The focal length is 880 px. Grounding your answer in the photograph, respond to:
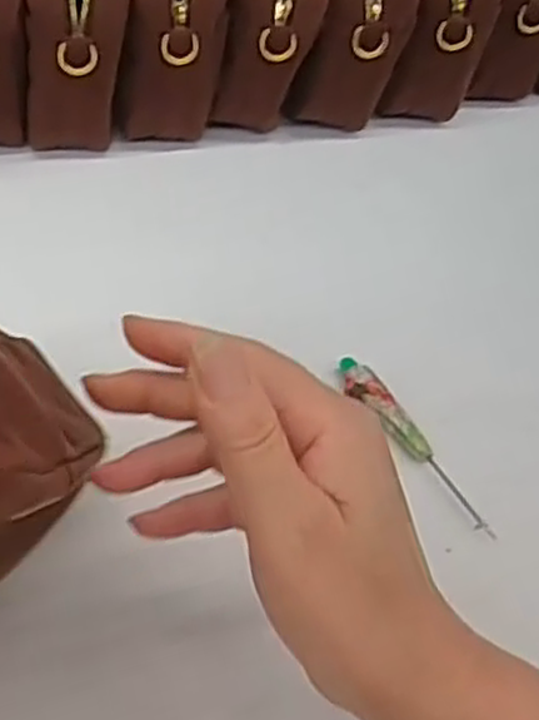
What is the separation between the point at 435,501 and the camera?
421mm

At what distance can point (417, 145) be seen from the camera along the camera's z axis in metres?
0.652

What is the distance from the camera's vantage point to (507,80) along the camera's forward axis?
681mm

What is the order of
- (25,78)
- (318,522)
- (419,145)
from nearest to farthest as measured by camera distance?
(318,522)
(25,78)
(419,145)

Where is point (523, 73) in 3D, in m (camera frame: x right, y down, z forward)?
(0.197, -0.222, 0.676)

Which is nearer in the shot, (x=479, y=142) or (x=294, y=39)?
(x=294, y=39)

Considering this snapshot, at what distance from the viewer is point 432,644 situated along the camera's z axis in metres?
0.256

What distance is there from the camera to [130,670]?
0.349 metres

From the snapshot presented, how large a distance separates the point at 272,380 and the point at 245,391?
0.067 ft

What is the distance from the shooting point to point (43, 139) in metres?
0.567

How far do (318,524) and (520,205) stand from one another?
419 mm

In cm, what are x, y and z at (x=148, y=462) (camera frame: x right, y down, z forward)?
(-4.1, 3.5, 30.1)

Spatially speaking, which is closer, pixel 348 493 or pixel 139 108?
pixel 348 493

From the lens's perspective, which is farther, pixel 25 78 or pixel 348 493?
pixel 25 78

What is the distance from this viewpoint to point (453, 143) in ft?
2.156

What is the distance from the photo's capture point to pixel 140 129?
594 mm

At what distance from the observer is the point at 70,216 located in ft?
1.844

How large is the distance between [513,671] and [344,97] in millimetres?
435

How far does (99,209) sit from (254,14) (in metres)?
0.161

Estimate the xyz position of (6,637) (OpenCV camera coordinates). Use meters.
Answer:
(-0.102, 0.107, 0.345)

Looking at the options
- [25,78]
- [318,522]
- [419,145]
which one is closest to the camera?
[318,522]

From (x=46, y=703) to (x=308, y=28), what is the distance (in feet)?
1.391

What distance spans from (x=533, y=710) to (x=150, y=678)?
0.493ft
